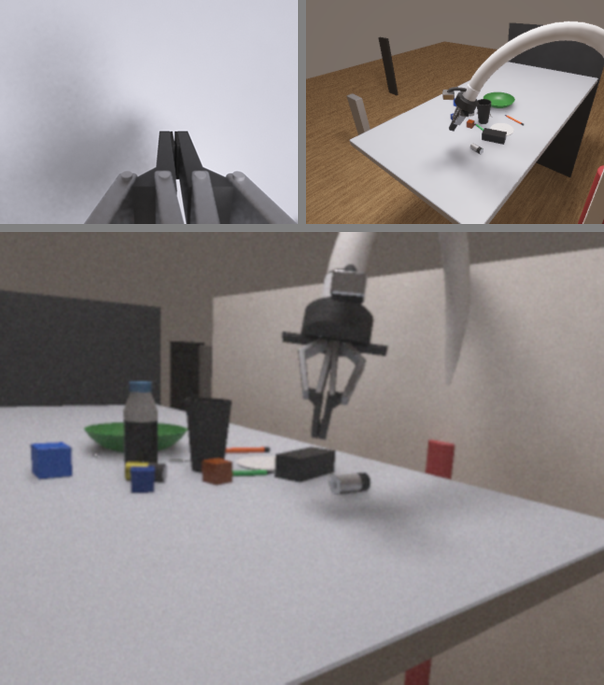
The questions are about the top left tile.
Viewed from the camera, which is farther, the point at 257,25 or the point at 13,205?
the point at 257,25

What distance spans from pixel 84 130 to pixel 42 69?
7.3cm

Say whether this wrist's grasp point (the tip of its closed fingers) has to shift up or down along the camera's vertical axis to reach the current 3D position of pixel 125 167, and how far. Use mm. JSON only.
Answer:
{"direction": "down", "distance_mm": 31}

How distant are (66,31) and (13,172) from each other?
0.145 m

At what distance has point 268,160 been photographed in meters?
0.236

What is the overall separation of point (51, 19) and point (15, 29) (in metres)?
0.036

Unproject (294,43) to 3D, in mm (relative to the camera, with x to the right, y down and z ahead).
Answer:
(153, -72, 251)

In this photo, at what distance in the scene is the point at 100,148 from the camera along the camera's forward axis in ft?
0.750

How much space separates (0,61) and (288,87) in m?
0.289

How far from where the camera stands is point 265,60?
0.810 ft

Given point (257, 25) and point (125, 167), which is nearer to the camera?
point (125, 167)

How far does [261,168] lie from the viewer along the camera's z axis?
235mm

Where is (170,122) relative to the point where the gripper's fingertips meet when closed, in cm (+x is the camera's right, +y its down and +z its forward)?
(0.6, -1.1, 9.0)

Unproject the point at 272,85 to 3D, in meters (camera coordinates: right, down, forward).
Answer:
(0.126, -0.027, 0.245)

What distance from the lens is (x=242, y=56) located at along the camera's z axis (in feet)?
0.807

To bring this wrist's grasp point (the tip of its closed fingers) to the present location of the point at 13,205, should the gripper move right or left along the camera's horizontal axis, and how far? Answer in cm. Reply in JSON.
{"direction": "left", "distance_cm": 13.9}

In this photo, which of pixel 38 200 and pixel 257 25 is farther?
pixel 257 25

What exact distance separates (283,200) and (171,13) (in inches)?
8.57

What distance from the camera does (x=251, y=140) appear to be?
237mm

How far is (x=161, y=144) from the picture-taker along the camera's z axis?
4.96 inches

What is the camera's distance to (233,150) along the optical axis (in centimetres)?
23.5

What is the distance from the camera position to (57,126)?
229 millimetres

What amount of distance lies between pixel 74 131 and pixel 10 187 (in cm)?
7.6

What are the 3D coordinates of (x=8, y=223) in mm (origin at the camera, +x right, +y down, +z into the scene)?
(-128, 101, 217)

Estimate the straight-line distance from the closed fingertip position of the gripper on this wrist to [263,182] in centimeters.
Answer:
14.0
